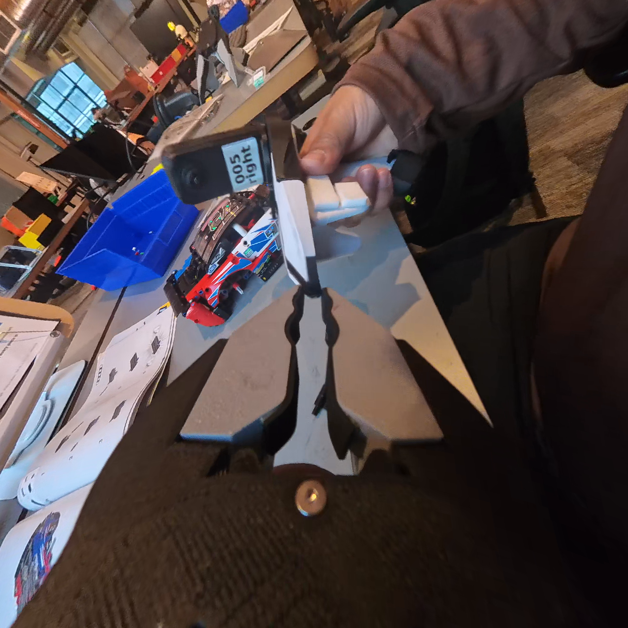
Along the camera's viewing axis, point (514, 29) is 18.4 cm out.
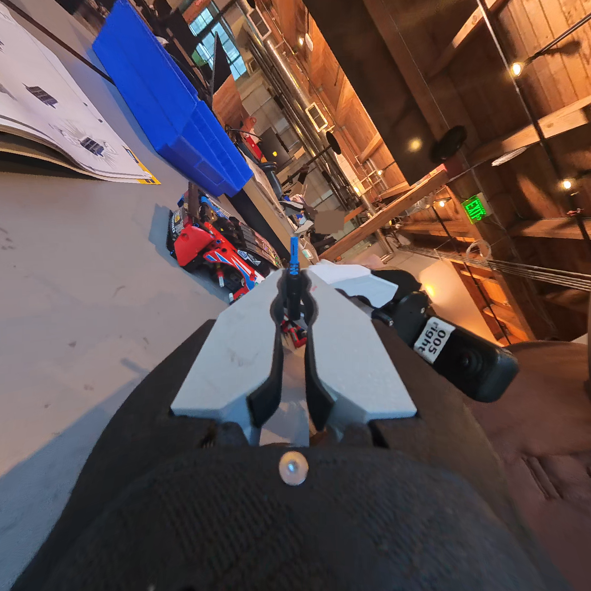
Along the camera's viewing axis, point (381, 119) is 353.8 cm out.
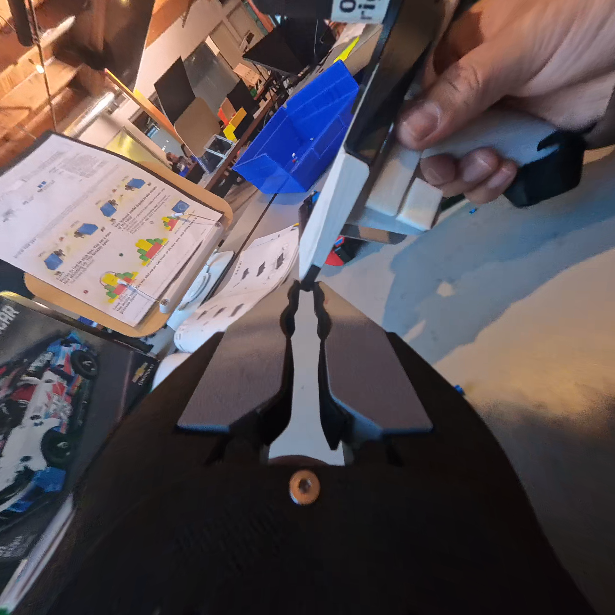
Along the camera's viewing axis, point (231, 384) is 7.5 cm out.
